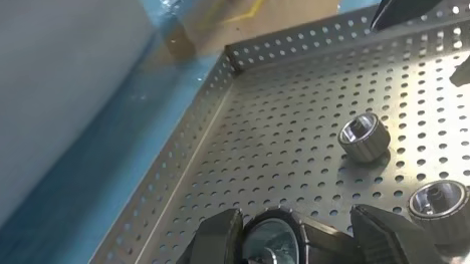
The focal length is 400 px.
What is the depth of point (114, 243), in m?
0.32
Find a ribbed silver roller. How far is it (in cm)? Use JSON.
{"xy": [440, 206], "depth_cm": 22.5}
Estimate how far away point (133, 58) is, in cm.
67.2
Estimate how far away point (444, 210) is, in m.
0.23
